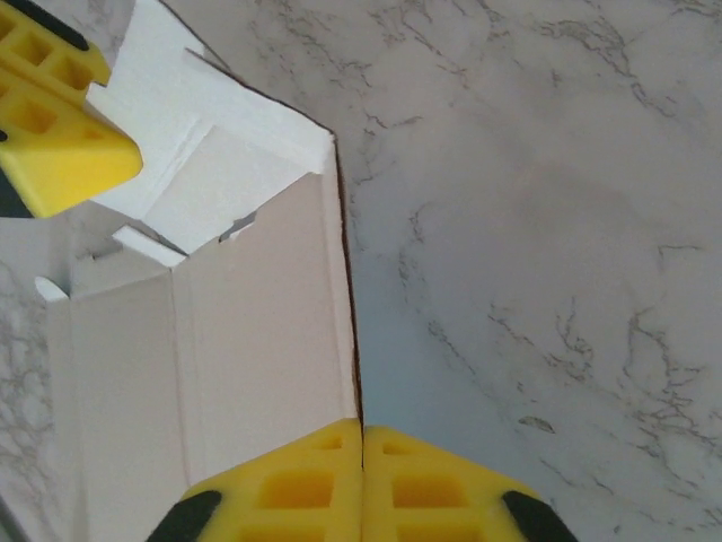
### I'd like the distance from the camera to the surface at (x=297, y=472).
Roughly 7.1 cm from the viewpoint.

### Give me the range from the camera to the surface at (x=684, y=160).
About 16.8 cm from the camera.

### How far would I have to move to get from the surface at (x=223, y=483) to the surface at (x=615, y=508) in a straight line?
It comes to 17.8 cm.

